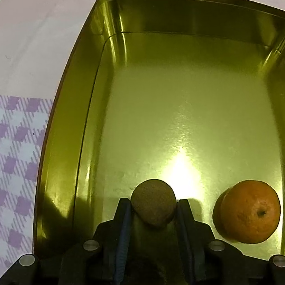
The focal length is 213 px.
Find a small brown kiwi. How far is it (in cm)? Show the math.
Pixel: (154, 206)
Endpoints: (138, 185), (171, 219)
Size in pixels = √((171 - 138)² + (219 - 185)²) = 47 px
True size ≈ 2.6 cm
Depth = focal length × true size / size in pixels = 213 × 2.6 / 47 = 11.8 cm
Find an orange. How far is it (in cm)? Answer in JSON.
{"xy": [250, 211], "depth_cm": 10.0}
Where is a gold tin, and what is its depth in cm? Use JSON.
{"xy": [82, 108], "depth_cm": 13.5}
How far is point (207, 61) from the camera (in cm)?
16.2
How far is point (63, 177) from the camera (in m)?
0.110
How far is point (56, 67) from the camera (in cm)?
16.7
